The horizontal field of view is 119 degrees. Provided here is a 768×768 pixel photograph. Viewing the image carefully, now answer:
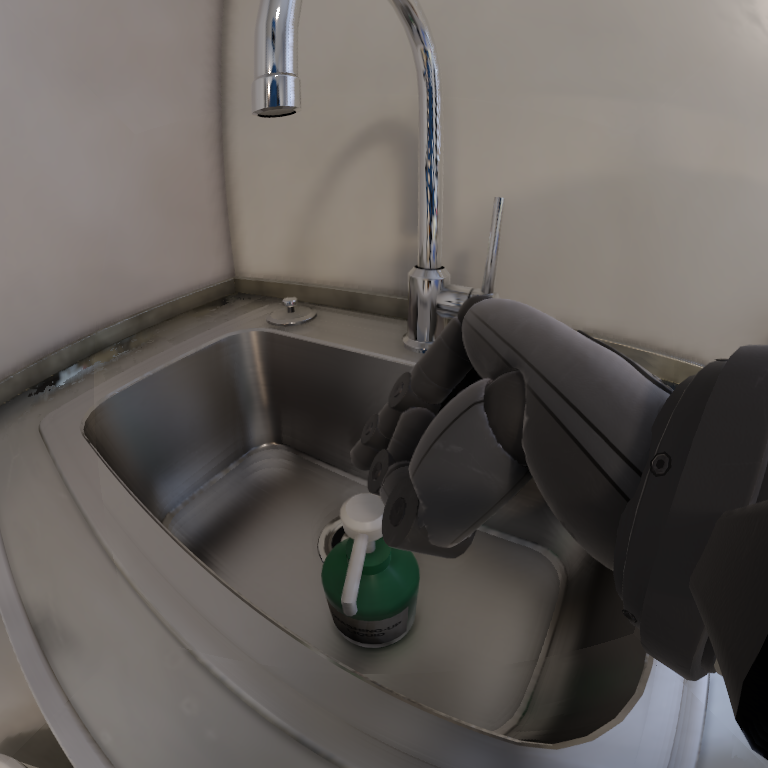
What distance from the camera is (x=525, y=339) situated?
0.294 feet

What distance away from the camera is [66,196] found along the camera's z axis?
30.7 cm

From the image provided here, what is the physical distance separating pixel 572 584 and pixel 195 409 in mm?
456

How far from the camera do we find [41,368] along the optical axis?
33.4 cm

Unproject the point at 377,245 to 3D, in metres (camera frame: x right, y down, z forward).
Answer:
(-0.008, -0.175, 0.443)

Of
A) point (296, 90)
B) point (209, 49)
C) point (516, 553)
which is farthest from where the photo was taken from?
point (209, 49)

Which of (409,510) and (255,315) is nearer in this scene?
(409,510)

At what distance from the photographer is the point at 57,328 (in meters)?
0.352

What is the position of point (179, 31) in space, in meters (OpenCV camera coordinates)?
(-0.318, -0.548, 0.319)

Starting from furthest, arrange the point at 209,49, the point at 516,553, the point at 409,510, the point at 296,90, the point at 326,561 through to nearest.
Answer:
the point at 209,49 > the point at 516,553 > the point at 326,561 > the point at 296,90 > the point at 409,510

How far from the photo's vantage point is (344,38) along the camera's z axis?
318 mm

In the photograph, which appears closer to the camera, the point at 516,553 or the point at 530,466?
the point at 530,466

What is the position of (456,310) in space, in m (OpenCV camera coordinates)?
(0.068, -0.069, 0.336)

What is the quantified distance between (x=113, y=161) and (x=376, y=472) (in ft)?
1.780

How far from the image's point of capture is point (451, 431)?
0.090 metres

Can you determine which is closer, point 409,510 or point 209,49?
point 409,510

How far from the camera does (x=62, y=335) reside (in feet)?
1.185

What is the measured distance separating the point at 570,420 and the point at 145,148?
1.983ft

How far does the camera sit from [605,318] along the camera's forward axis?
339mm

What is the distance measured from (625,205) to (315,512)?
1.536 ft

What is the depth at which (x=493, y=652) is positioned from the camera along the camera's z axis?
0.828 feet

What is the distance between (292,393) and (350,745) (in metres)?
0.402

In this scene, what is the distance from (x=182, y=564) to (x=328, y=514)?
0.840 ft
